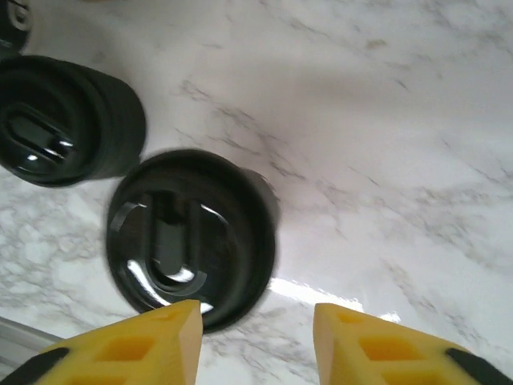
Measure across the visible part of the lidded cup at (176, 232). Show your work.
Actual span ≈ 8.0 cm
Edges: (107, 211), (273, 263)
Span in the image = √((273 − 107)² + (263 − 211)²) = 174 px
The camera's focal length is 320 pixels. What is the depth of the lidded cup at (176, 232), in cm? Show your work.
Depth = focal length × actual span / span in the image = 320 × 8.0 / 174 = 14.7 cm
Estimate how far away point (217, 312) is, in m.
0.137
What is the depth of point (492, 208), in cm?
21.6
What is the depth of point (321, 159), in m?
0.238
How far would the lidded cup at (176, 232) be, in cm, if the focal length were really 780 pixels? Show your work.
Depth = focal length × actual span / span in the image = 780 × 8.0 / 174 = 35.9 cm
